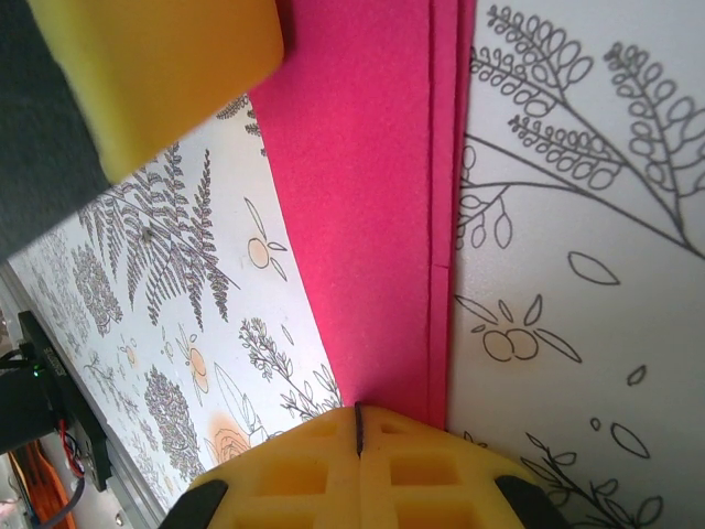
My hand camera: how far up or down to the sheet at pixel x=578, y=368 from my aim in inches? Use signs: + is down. -1.3
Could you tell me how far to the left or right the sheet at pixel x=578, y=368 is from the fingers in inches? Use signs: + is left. -1.2
